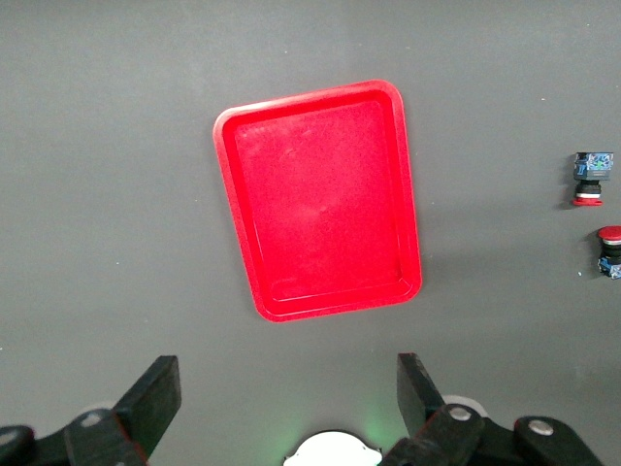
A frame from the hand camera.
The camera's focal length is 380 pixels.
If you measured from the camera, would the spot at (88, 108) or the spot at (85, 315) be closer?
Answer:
the spot at (88, 108)
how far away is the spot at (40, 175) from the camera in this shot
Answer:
22 inches
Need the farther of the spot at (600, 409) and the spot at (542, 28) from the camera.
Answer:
the spot at (600, 409)
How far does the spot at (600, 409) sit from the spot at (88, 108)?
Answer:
39 inches
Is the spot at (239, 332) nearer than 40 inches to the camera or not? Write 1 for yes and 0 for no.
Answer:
1
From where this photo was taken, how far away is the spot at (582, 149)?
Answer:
22 inches
